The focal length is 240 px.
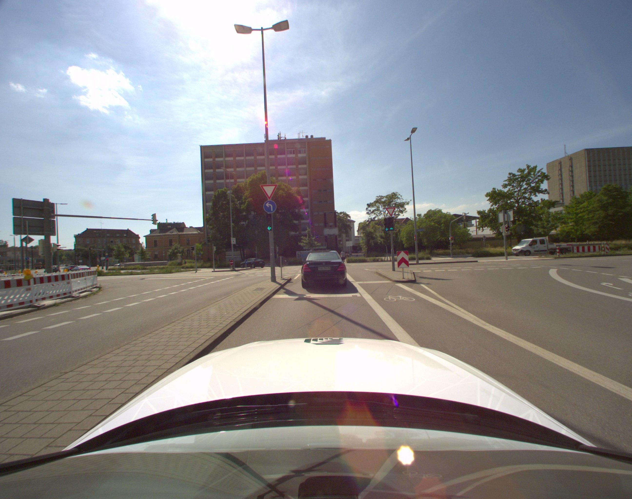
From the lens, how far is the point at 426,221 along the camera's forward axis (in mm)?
40386

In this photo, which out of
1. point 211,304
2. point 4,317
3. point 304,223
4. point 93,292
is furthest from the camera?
point 304,223

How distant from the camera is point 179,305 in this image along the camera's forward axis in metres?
7.10

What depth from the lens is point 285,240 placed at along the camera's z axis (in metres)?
52.6

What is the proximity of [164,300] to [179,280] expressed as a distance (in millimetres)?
9554

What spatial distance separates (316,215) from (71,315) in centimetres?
7164

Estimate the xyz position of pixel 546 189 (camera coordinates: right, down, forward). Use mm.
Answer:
(38164, -9752, 39868)

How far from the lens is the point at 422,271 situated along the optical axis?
13867 millimetres

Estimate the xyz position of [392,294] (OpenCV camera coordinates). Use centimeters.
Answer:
(237, 149, 774)

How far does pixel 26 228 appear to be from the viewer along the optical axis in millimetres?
15826

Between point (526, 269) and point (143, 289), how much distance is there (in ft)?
65.7

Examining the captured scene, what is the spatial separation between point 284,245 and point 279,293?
42.2 meters

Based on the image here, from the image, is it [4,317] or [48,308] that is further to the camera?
[48,308]

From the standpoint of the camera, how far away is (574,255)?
19.9m

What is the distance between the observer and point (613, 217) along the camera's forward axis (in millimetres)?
41759

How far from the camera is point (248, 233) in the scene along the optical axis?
46.9 metres

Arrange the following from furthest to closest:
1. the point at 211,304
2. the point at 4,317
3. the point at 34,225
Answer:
the point at 34,225 > the point at 4,317 > the point at 211,304

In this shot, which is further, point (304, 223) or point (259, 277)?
point (304, 223)

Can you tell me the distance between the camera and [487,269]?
13284 mm

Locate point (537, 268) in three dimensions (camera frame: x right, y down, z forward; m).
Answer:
(11.37, 1.08, 12.41)

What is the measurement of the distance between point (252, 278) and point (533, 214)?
166 ft

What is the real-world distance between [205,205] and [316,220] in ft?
119

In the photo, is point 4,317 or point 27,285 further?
point 27,285
